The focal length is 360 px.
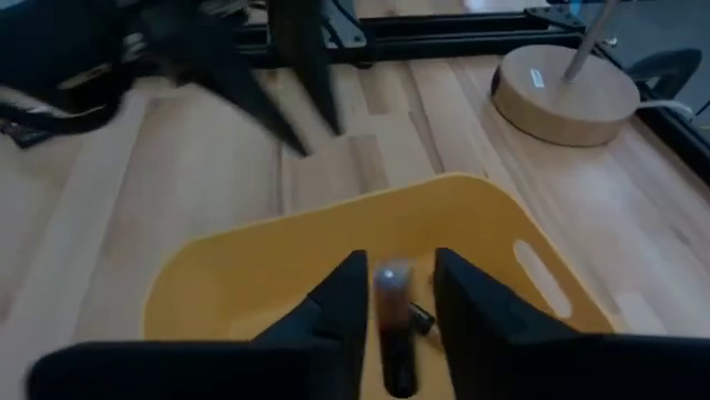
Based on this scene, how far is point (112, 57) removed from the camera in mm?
149

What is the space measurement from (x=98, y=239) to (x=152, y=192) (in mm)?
53

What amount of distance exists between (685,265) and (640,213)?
50mm

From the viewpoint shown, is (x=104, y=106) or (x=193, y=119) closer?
(x=104, y=106)

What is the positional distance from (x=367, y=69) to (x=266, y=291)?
299mm

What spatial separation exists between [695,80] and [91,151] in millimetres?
632

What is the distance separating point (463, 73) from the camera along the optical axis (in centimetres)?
42.7

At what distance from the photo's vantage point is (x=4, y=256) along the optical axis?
26.2 centimetres

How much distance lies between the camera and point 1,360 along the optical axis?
0.219 meters

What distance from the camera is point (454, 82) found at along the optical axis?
0.415 meters

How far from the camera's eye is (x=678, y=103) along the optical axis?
37.1 centimetres

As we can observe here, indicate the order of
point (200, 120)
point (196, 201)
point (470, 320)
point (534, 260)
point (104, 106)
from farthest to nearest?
point (200, 120) → point (196, 201) → point (534, 260) → point (104, 106) → point (470, 320)

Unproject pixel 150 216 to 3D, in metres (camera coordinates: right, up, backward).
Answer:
(-0.167, -0.010, -0.288)

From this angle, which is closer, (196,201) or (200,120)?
(196,201)

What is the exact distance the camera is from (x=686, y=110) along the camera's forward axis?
0.368 metres

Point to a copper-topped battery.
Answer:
(391, 299)

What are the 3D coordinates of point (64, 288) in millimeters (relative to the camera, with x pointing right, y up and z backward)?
(-204, -59, -248)

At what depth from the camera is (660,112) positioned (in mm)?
371
